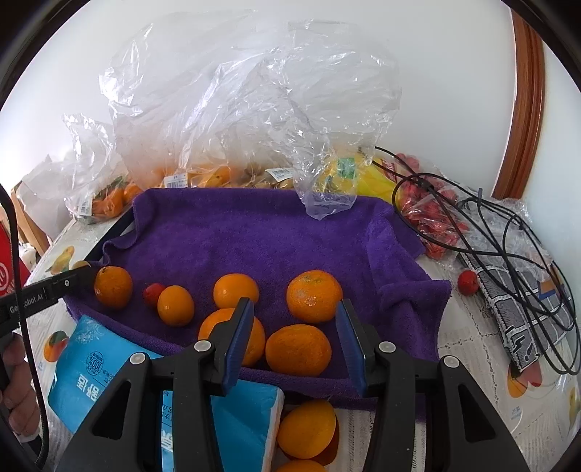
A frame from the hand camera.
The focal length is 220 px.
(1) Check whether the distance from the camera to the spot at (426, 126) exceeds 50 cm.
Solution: no
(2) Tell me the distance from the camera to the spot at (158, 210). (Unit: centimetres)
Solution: 27.5 cm
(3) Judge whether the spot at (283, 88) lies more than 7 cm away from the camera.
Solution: yes
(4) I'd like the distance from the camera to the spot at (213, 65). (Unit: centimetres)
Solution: 15.8 cm
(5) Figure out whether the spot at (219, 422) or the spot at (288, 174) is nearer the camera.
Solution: the spot at (219, 422)
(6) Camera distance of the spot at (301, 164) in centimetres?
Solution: 18.5 cm
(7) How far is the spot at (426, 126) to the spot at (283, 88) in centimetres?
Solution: 34.4 cm
